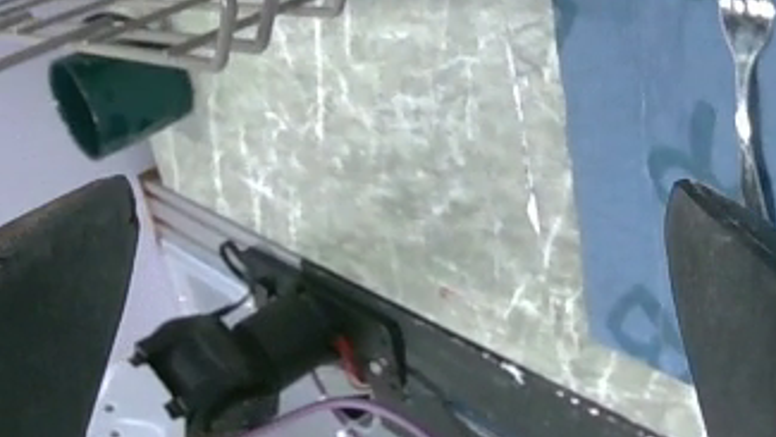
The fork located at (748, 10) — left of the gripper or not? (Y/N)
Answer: N
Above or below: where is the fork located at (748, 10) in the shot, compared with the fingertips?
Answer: above
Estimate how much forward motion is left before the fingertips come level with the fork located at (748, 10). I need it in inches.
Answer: 6.7
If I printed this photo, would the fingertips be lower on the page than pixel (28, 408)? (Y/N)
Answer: N
